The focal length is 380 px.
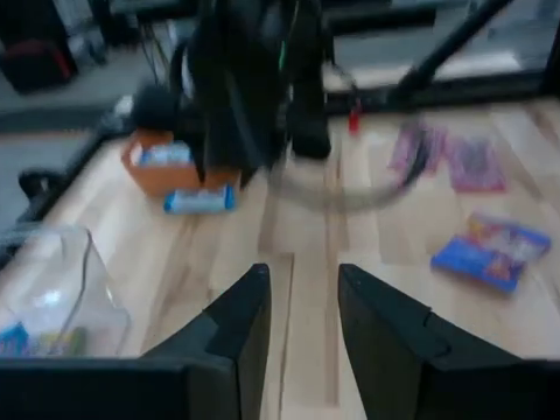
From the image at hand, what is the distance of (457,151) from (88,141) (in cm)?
58.7

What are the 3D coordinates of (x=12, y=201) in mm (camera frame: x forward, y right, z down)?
(2221, -1618, -53)

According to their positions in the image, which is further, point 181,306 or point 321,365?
point 181,306

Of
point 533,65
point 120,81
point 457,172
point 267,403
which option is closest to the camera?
point 267,403

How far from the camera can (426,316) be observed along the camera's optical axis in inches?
2.87

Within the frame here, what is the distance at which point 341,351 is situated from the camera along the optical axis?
312mm

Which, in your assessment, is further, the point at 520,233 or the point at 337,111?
the point at 337,111

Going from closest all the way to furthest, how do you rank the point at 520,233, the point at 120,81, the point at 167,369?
the point at 167,369 < the point at 520,233 < the point at 120,81

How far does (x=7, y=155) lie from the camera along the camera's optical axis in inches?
105.42

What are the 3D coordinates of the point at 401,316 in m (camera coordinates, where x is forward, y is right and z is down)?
(0.073, 0.023, 0.021)

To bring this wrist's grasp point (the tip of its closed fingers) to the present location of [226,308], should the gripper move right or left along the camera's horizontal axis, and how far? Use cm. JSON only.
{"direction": "left", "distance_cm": 1.8}

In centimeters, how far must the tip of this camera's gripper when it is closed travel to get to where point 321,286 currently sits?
26.4

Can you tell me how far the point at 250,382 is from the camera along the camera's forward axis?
0.071 m

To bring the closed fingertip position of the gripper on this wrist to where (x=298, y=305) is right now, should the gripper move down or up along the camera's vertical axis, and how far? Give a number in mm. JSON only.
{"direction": "down", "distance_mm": 69}

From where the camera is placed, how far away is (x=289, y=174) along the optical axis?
1.683 ft

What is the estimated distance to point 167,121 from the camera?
0.332 meters

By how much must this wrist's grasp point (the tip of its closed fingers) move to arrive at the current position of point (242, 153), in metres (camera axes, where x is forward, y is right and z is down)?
(0.170, -0.035, -0.062)

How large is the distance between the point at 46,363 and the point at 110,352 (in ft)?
1.167

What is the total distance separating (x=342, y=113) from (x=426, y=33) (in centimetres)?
44.1

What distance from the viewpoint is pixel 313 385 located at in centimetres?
29.5

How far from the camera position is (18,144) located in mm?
2803

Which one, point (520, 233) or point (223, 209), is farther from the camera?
point (223, 209)

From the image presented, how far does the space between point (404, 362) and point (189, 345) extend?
0.119 feet

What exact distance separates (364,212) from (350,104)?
9.33 inches

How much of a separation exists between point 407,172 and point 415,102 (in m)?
0.164

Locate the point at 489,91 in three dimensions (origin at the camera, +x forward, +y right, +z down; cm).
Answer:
(56.8, 31.2, -17.6)

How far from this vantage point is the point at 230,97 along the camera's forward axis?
0.236 metres
